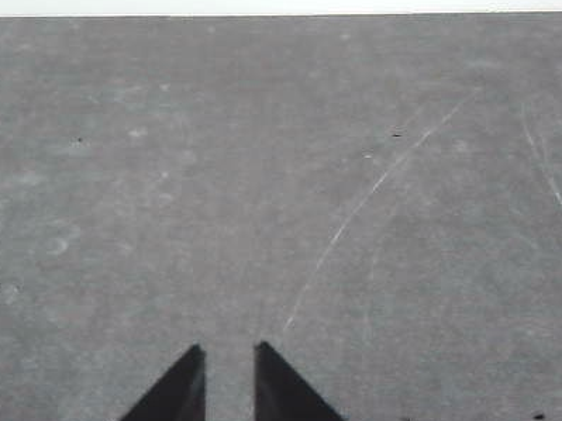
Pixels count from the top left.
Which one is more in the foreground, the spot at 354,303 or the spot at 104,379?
The spot at 104,379

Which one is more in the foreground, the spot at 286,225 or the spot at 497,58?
The spot at 286,225

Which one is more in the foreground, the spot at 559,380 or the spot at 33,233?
The spot at 559,380

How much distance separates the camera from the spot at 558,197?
40.4 centimetres

